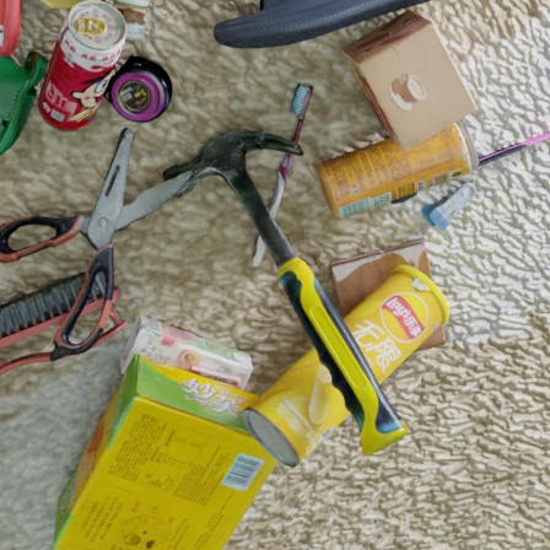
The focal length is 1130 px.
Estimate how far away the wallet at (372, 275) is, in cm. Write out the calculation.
Opposite edges: (402, 243), (424, 348)
Actual size across the line of sight ≈ 10.8 cm
Size in pixels = sqrt((424 - 402)^2 + (348 - 243)^2) = 107 px
Depth = focal length * actual size / size in pixels = 1130 * 10.8 / 107 = 114.1 cm
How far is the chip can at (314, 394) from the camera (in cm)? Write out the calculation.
Opposite edges: (262, 446), (434, 283)
Actual size across the line of sight ≈ 22.1 cm
Size in pixels = sqrt((434 - 262)^2 + (446 - 283)^2) = 237 px
Depth = focal length * actual size / size in pixels = 1130 * 22.1 / 237 = 105.4 cm
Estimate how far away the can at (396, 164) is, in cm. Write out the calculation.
Opposite edges: (323, 193), (469, 143)
Actual size across the line of sight ≈ 14.7 cm
Size in pixels = sqrt((469 - 323)^2 + (193 - 143)^2) = 154 px
Depth = focal length * actual size / size in pixels = 1130 * 14.7 / 154 = 107.9 cm
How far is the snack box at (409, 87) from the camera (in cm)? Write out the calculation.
Opposite edges: (381, 25), (438, 132)
Actual size across the line of sight ≈ 11.2 cm
Size in pixels = sqrt((438 - 381)^2 + (132 - 25)^2) = 121 px
Depth = focal length * actual size / size in pixels = 1130 * 11.2 / 121 = 104.6 cm
